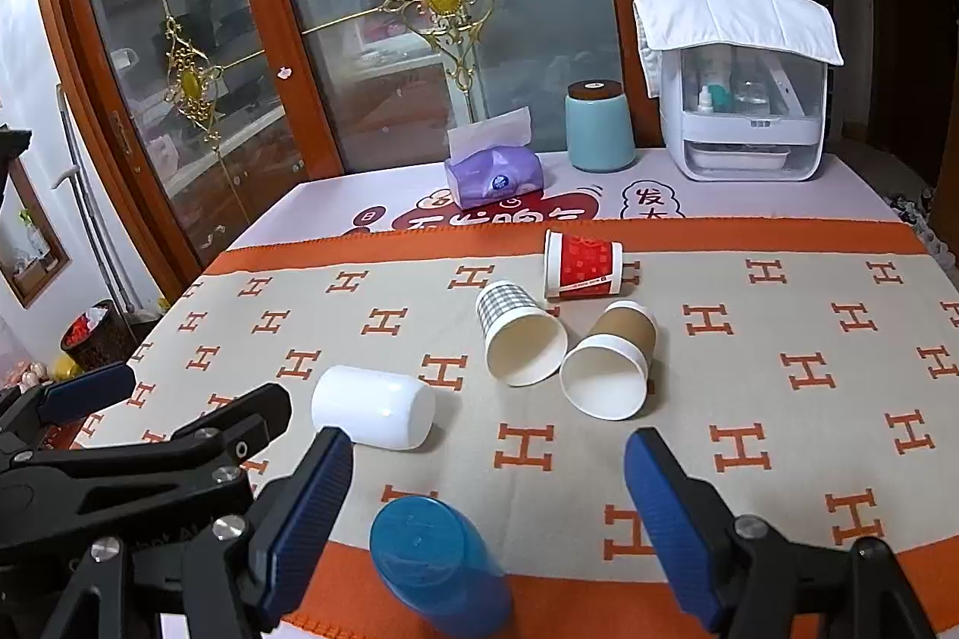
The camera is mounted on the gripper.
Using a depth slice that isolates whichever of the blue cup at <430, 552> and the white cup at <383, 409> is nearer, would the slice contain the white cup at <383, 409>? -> no
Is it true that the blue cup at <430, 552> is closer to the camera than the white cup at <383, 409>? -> yes
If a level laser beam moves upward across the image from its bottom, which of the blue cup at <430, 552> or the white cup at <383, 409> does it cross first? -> the blue cup
